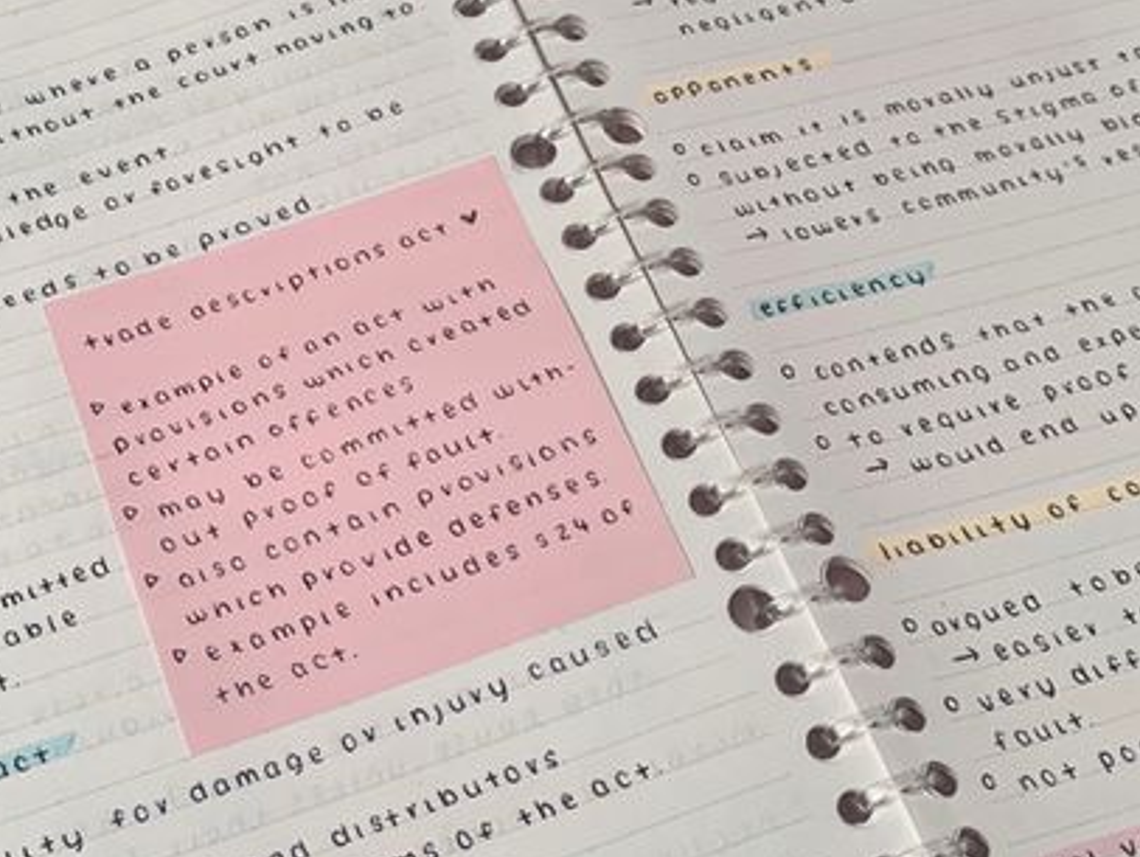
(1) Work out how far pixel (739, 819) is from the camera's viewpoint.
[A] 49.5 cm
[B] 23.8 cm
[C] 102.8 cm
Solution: A
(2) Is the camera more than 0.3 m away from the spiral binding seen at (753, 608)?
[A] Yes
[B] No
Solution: A
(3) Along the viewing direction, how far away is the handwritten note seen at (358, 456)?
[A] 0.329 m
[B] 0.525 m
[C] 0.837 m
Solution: B
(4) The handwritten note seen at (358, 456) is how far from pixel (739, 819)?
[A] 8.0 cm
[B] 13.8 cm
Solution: A
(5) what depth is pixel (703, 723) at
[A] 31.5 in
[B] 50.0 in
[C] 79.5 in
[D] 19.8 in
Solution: D
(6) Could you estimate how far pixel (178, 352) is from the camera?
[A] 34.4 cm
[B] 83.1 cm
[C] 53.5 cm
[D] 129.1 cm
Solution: C
